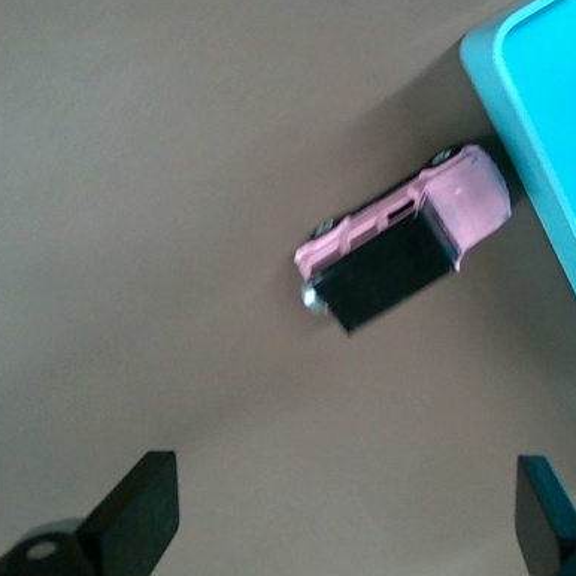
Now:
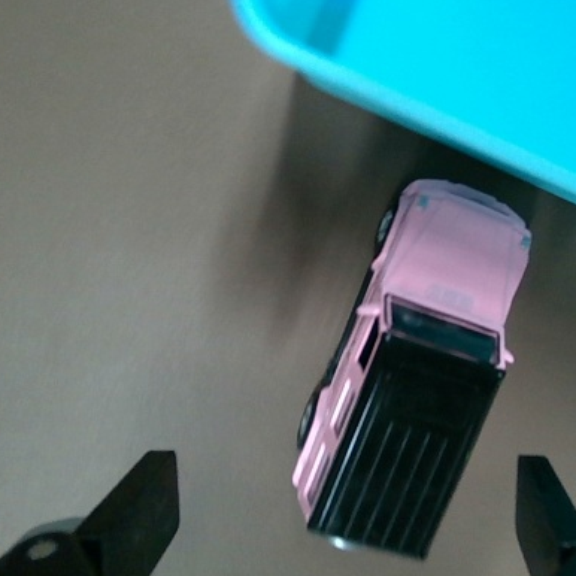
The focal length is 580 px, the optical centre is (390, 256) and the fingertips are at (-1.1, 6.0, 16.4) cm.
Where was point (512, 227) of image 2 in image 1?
[504, 204]
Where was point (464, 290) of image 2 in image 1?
[462, 218]
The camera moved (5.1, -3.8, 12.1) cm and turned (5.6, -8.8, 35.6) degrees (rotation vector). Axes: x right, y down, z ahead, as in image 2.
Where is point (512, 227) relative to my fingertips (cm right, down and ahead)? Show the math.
In image 1: (504, 204)
Lens distortion: small
With the camera's turn undone = (504, 204) rotated by (-5.6, 8.8, -35.6) degrees = (556, 171)
Disparity in y = 171 - 227 = -56 px
Pixels from centre = 171 - 256 = -85 px
Depth = (focal length · move down - pixels from centre · move ahead) / disparity = (580 · (-3.8) - (-85) · 12.1) / (-56) = (-2204 - (-1028.5)) / (-56) = -1175.5 / (-56) = 21.0 cm
Right of the camera = (x - centre x) · depth / focal length = (512 - 390) · 21.0 / 580 = 4.4 cm
Down from the camera = (y - centre y) · depth / focal length = (227 - 256) · 21.0 / 580 = -1.1 cm
Offset = (right, down, depth) - fingertips = (4.4, -1.1, 21.0) - (-1.1, 6.0, 16.4) = (5.5, -7.1, 4.6) cm
Between the fingers? no
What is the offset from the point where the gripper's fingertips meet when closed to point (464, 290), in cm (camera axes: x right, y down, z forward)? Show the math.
In image 1: (462, 218)
Lens distortion: small
With the camera's turn undone = (462, 218) rotated by (-5.6, 8.8, -35.6) degrees = (529, 208)
Disparity in y = 208 - 290 = -82 px
Pixels from centre = 208 - 256 = -48 px
Depth = (focal length · move down - pixels from centre · move ahead) / disparity = (580 · (-3.8) - (-48) · 12.1) / (-82) = (-2204 - (-580.8)) / (-82) = -1623.2 / (-82) = 19.8 cm
Right of the camera = (x - centre x) · depth / focal length = (464 - 390) · 19.8 / 580 = 2.5 cm
Down from the camera = (y - centre y) · depth / focal length = (290 - 256) · 19.8 / 580 = 1.2 cm
Offset = (right, down, depth) - fingertips = (2.5, 1.2, 19.8) - (-1.1, 6.0, 16.4) = (3.6, -4.8, 3.4) cm
Between the fingers? no
